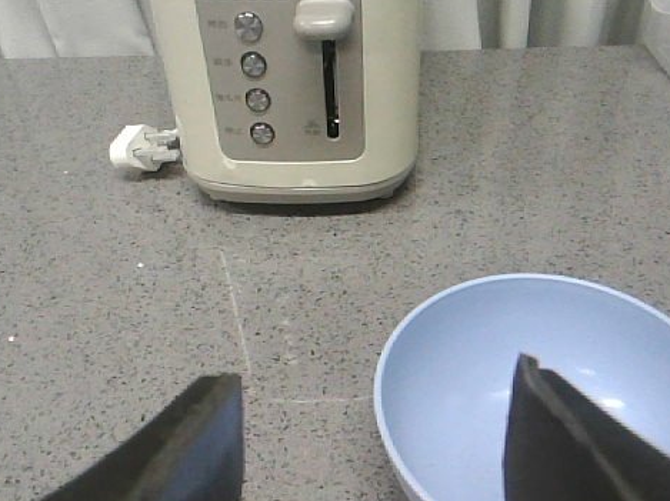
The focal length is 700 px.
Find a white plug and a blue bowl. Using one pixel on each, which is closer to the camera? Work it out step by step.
White plug: at (139, 146), depth ≈ 46.0 cm
Blue bowl: at (447, 363), depth ≈ 30.8 cm
Comparison: 30.8 < 46.0
Closer to the camera: blue bowl
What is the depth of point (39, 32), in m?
0.616
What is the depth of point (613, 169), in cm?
47.7
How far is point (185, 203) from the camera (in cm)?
45.3
